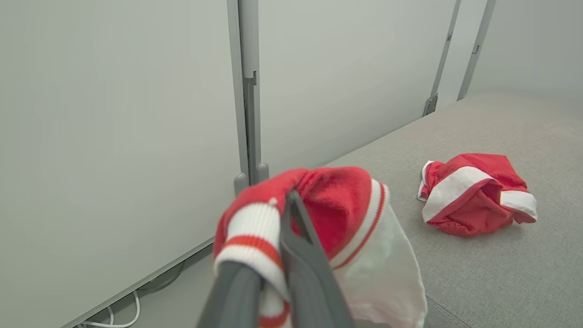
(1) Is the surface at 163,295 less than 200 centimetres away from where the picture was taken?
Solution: yes
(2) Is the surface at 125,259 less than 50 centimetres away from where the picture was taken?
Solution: no
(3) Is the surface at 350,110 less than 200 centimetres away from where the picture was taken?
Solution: yes
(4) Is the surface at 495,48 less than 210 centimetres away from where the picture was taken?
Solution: yes
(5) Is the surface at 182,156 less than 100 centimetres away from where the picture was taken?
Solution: yes
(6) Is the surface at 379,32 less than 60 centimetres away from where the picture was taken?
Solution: no
